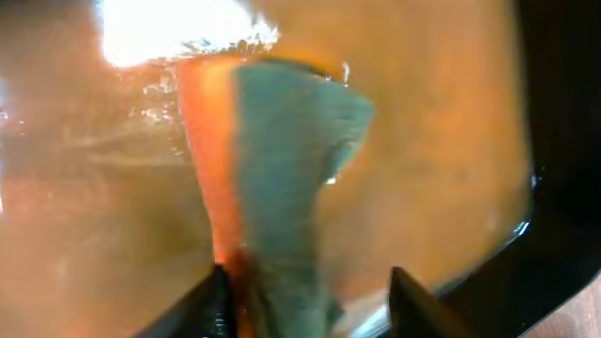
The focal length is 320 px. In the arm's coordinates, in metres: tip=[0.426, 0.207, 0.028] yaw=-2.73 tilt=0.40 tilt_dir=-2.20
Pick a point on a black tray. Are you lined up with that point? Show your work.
Black tray: pixel (573, 190)
Going straight down, the gripper lands at: (279, 238)
Offset right in the image ≈ 0.135 m
Offset up in the image ≈ 0.012 m
Image right, in the arm's axes = (cos(yaw), sin(yaw)) = (cos(-2.73), sin(-2.73)) = (-0.916, -0.400)
Image up, in the arm's axes = (-sin(yaw), cos(yaw)) = (0.400, -0.916)
Move = offset right × image right + offset up × image up = 0.135 × (-0.916, -0.400) + 0.012 × (0.400, -0.916) = (-0.119, -0.065) m
Target = tip + move = (0.426, 0.207) + (-0.119, -0.065) = (0.307, 0.142) m
Length of the move = √((-0.119)² + (-0.065)²) = 0.136 m
Lined up (within 0.02 m)? 0.136 ≥ 0.02, so no
